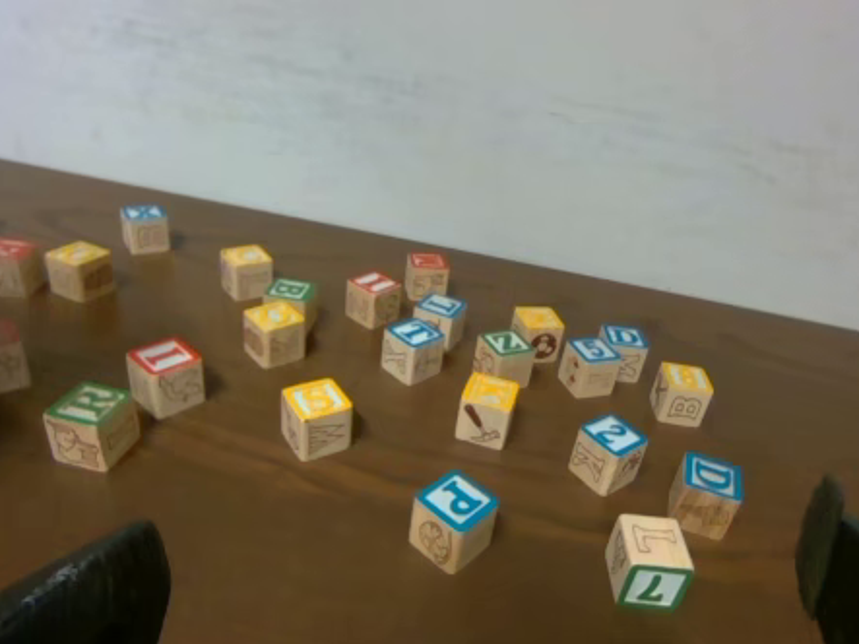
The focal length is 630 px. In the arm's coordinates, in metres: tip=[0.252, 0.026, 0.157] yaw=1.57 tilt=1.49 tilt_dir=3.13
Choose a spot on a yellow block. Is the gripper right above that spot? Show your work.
Yellow block: at (491, 390)
Where the gripper would land: below the image
Gap right in the image ≈ 0.022 m
Gap up in the image ≈ 0.251 m
Image right, in the arm's axes = (cos(yaw), sin(yaw)) = (cos(1.57), sin(1.57)) = (0.001, 1.000)
Image up, in the arm's axes = (-sin(yaw), cos(yaw)) = (-1.000, 0.001)
Move = gap right · image right + gap up · image up = 0.022 · (0.001, 1.000) + 0.251 · (-1.000, 0.001) = (-0.251, 0.022) m
Goal = tip + move = (0.252, 0.026) + (-0.251, 0.022) = (0.001, 0.048) m
Length of the move = √((-0.251)² + 0.022²) = 0.252 m
Lined up (within 0.02 m)? 0.252 ≥ 0.02, so no
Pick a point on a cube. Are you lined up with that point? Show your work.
Cube: at (90, 418)
Where the gripper would land: below the image
Gap right in the image ≈ -0.175 m
Gap up in the image ≈ 0.181 m
Image right, in the arm's axes = (cos(yaw), sin(yaw)) = (cos(1.57), sin(1.57)) = (0.001, 1.000)
Image up, in the arm's axes = (-sin(yaw), cos(yaw)) = (-1.000, 0.001)
Move = gap right · image right + gap up · image up = -0.175 · (0.001, 1.000) + 0.181 · (-1.000, 0.001) = (-0.181, -0.175) m
Goal = tip + move = (0.252, 0.026) + (-0.181, -0.175) = (0.071, -0.149) m
Length of the move = √((-0.181)² + (-0.175)²) = 0.252 m
Lined up (within 0.02 m)? 0.252 ≥ 0.02, so no
